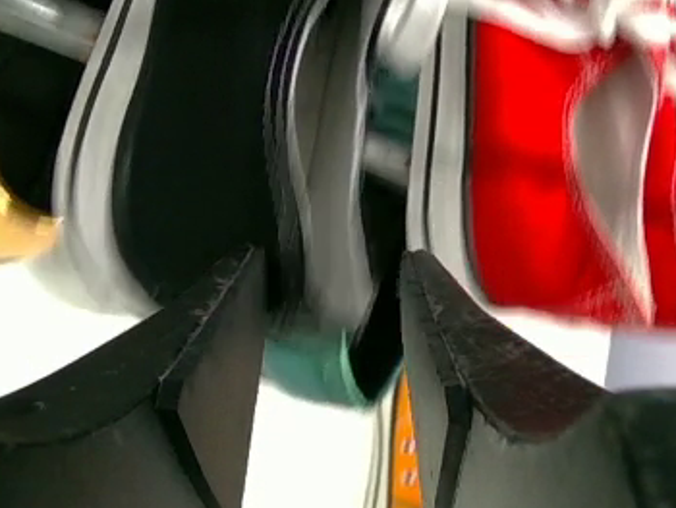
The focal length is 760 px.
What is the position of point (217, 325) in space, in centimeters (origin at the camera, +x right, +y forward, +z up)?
(-1.6, 10.4, -0.9)

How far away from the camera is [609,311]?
0.806 ft

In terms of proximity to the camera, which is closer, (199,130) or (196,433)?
(196,433)

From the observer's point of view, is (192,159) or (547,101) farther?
(547,101)

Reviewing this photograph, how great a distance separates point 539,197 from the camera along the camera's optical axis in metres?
0.253

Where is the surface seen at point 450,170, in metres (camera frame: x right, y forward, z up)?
(0.039, 0.258, 0.029)

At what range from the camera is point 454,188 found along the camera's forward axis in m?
0.257

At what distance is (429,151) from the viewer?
265 millimetres

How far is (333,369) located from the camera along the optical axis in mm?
379

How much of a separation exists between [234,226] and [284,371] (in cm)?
26.1

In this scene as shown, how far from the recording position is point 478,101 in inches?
10.00

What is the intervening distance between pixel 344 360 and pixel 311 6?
9.75 inches

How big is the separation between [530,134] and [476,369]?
18.3 cm

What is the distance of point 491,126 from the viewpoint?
0.830ft

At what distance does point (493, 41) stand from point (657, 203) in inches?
3.69

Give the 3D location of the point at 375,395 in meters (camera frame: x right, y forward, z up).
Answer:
(0.019, 0.389, -0.070)

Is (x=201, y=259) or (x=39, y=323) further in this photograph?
(x=39, y=323)

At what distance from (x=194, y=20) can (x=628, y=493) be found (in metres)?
0.148

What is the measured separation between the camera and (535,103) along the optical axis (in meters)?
0.255

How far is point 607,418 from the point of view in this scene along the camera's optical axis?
0.116ft

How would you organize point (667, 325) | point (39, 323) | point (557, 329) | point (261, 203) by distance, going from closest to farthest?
point (261, 203) < point (667, 325) < point (39, 323) < point (557, 329)

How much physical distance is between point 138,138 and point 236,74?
26 mm

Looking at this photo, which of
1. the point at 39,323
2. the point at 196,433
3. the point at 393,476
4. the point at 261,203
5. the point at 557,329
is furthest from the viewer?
the point at 557,329
